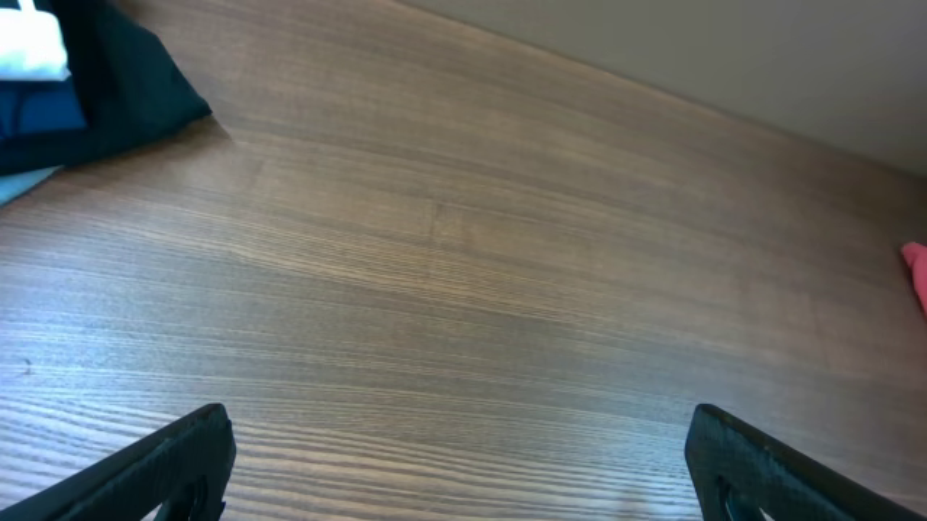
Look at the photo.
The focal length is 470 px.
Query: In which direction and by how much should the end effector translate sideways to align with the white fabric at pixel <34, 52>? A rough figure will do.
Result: Left 11 inches.
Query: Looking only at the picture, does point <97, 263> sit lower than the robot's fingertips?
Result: No.
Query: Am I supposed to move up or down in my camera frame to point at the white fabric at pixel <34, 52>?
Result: Up.
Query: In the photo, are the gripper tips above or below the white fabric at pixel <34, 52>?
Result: Below.
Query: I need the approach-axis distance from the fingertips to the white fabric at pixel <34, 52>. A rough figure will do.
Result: Around 10 inches.
